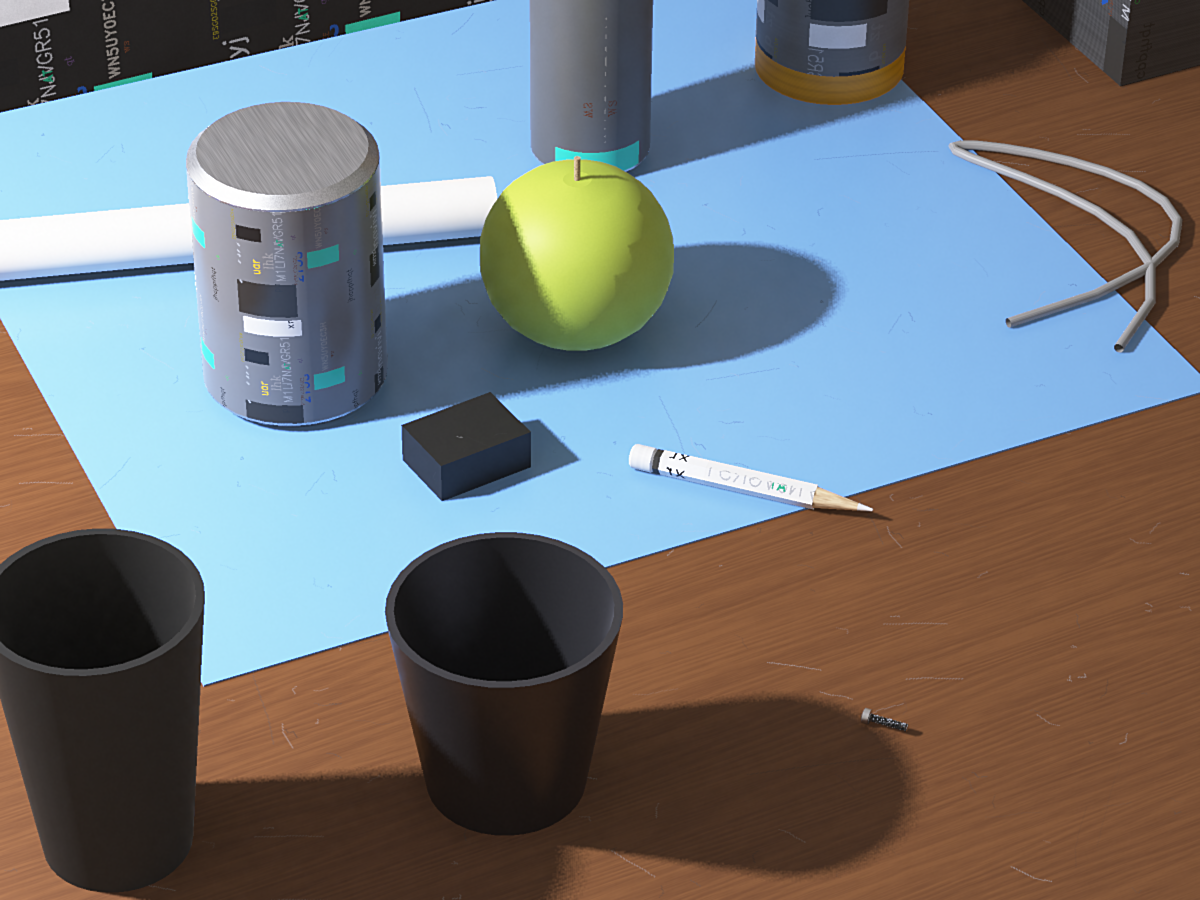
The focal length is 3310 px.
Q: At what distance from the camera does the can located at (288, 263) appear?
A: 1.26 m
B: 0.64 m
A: A
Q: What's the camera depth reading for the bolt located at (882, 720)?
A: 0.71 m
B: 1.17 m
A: B
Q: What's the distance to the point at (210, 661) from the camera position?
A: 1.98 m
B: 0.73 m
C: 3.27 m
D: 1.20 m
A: D
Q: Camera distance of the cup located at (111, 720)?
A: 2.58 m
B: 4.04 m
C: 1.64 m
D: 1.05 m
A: D
